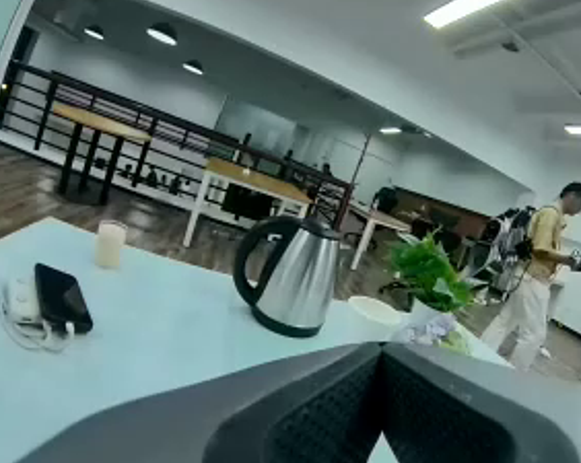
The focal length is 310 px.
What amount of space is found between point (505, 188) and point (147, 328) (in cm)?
637.2

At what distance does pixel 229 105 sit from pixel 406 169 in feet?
10.268

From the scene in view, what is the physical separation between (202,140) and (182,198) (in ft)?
3.060

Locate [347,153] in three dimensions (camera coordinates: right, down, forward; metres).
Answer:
(0.883, -1.260, 4.845)

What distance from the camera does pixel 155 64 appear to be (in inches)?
162.35

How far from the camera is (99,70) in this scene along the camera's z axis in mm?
4023

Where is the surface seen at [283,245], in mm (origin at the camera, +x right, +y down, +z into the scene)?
(-14, 28, 607)

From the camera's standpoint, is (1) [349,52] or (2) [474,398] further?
(1) [349,52]

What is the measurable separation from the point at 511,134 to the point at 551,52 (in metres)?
1.743

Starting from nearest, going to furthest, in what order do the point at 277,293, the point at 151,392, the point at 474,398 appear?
1. the point at 474,398
2. the point at 151,392
3. the point at 277,293

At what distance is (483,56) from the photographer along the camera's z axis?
11.384ft

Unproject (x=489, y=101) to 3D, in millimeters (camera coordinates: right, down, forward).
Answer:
(3040, -2036, 3929)

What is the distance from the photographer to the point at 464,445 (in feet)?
0.210

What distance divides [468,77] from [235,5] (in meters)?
3.389

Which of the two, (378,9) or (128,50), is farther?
(128,50)

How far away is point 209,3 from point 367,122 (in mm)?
2895

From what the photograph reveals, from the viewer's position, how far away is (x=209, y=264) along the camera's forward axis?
2.686 meters

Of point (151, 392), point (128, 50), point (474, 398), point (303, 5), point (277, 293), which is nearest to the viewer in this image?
point (474, 398)

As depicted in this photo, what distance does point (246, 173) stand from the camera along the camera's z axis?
3.090 meters

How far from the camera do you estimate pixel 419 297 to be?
2.367ft

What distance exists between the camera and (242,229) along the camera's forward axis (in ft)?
12.906

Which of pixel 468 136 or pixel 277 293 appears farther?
pixel 468 136

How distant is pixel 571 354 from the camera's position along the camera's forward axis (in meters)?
3.020
